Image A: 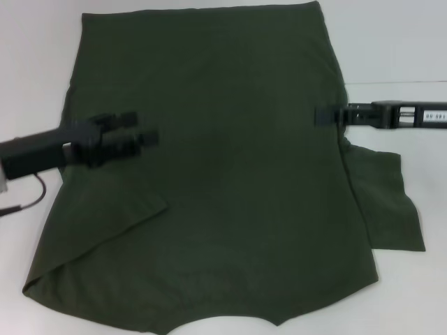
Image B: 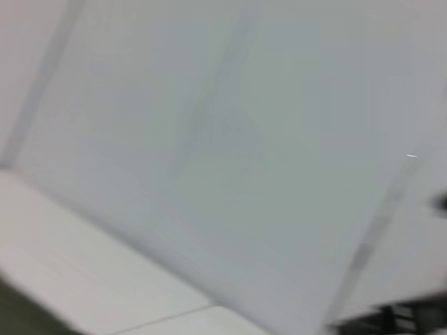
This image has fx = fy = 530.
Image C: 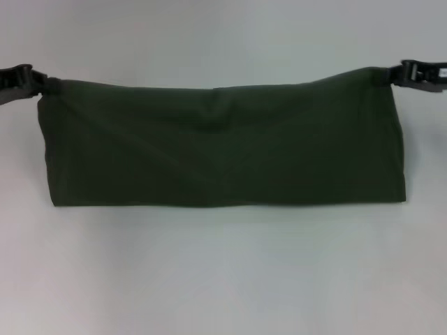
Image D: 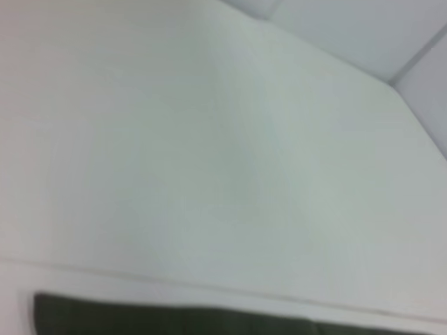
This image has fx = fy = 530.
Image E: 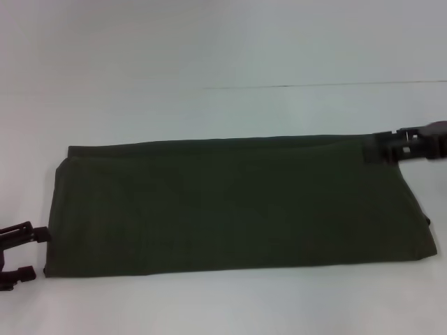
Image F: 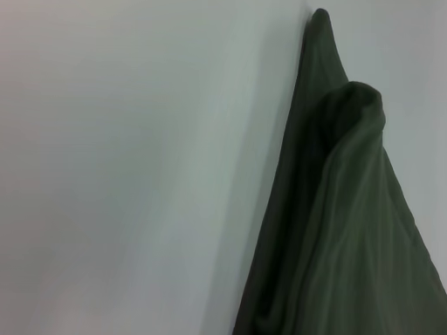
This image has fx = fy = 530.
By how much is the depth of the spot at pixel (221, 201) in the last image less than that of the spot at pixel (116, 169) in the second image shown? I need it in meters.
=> 0.799
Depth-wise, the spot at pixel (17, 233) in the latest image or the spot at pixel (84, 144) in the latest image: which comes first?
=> spot at pixel (17, 233) in the latest image
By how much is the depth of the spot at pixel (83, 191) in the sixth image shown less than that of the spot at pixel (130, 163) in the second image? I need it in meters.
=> 0.851
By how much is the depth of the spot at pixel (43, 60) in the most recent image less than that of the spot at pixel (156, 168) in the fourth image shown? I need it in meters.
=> 0.337
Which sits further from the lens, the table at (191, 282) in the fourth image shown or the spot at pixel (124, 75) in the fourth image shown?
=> spot at pixel (124, 75) in the fourth image shown
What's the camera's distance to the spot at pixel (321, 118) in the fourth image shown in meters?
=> 0.792
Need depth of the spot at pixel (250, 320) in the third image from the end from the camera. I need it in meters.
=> 0.419
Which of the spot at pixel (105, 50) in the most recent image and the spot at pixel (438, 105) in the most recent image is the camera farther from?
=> spot at pixel (438, 105) in the most recent image
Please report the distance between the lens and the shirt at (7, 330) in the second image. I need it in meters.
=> 0.514
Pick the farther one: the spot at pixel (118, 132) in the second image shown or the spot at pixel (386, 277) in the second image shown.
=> spot at pixel (118, 132) in the second image shown
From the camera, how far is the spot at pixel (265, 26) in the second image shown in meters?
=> 0.922
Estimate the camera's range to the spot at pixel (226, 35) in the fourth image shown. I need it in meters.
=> 0.789
